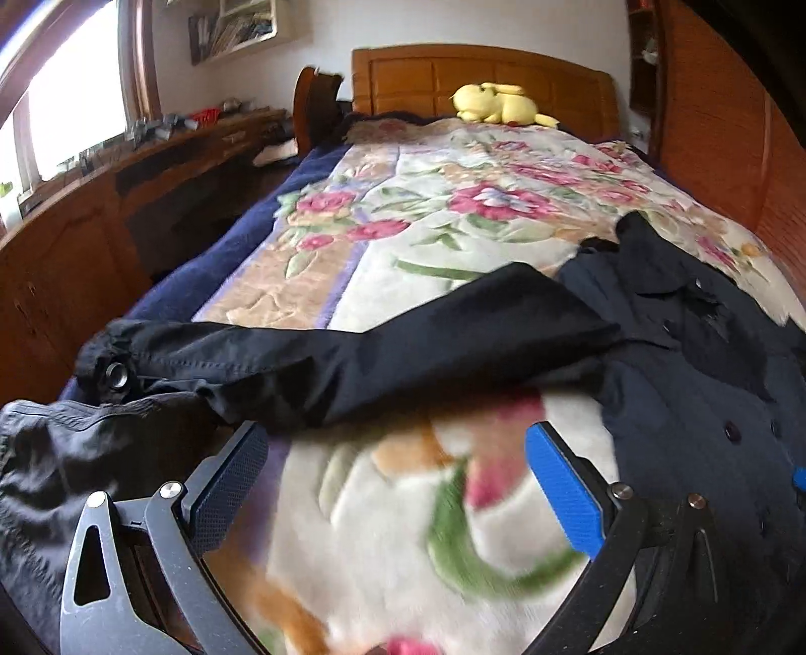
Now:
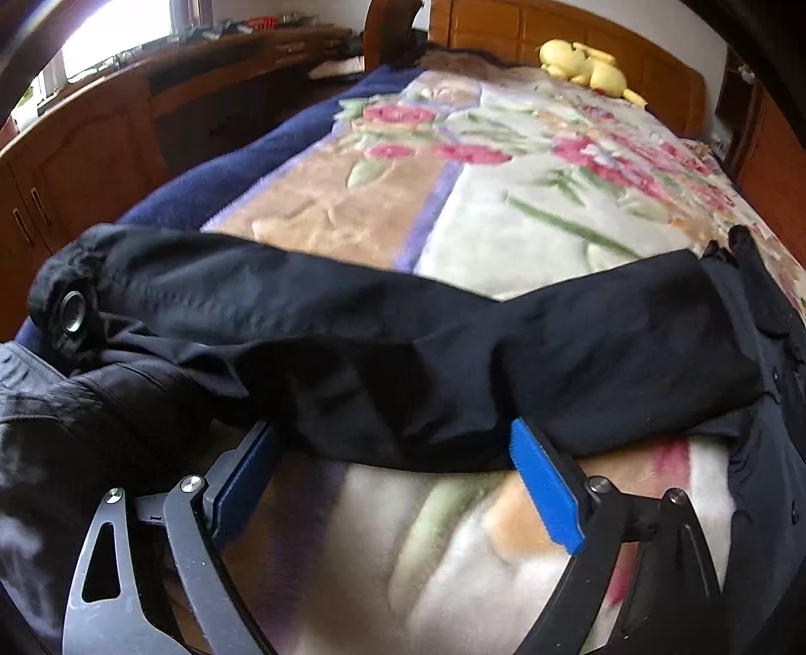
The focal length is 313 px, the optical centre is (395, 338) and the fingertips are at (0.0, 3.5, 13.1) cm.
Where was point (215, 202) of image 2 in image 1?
[197, 299]
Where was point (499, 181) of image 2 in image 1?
[394, 248]
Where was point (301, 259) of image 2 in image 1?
[260, 331]
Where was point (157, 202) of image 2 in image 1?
[154, 301]
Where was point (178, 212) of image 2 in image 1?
[172, 307]
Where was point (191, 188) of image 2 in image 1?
[177, 288]
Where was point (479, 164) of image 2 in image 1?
[381, 238]
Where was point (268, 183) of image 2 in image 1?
[232, 282]
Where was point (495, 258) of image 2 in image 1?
[378, 309]
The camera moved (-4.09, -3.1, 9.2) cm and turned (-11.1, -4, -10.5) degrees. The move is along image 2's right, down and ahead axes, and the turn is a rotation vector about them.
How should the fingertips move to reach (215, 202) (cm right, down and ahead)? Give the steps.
Match in image 1: (197, 299)
Lens distortion: too large to triangulate
Depth by eye ≈ 19.8 cm
Right of the camera ≈ -14.1 cm
Down from the camera ≈ -10.7 cm
From the fingertips = (right, down, depth) - fingertips = (-14.1, -10.7, 19.8) - (0.0, 3.5, 13.1) = (-14.1, -14.2, 6.7) cm
Between the fingers? no
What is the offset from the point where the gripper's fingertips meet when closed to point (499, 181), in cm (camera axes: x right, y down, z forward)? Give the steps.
Match in image 1: (394, 248)
Lens distortion: too large to triangulate
Depth by eye ≈ 22.6 cm
Right of the camera ≈ 8.6 cm
Down from the camera ≈ -13.1 cm
From the fingertips = (right, down, depth) - fingertips = (8.6, -13.1, 22.6) - (0.0, 3.5, 13.1) = (8.6, -16.6, 9.5) cm
Between the fingers? no
